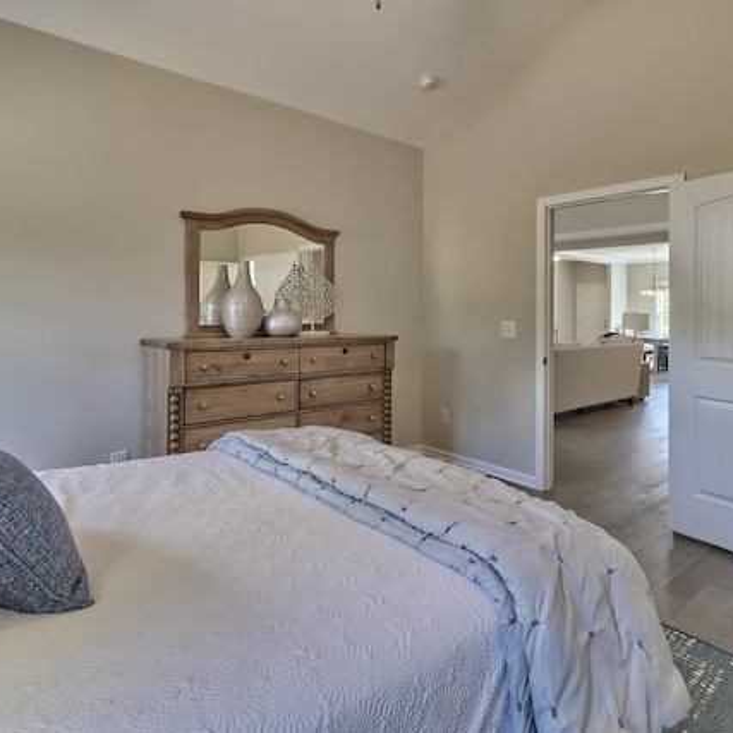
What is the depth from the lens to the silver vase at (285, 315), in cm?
337.7
